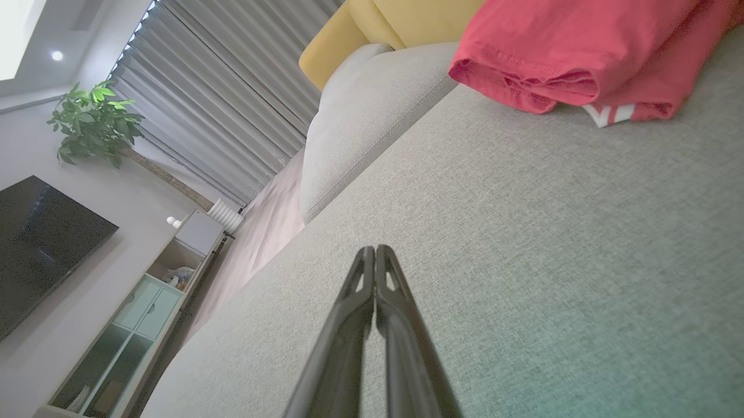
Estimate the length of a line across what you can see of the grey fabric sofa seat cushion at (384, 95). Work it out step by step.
Actual span ≈ 46.8 cm
Edge pixels: (303, 171), (440, 43)
Apparent span = sqrt((440 - 303)^2 + (171 - 43)^2) = 187 px
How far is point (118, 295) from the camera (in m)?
2.138
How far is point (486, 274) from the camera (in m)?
0.161
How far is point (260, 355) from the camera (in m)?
0.279
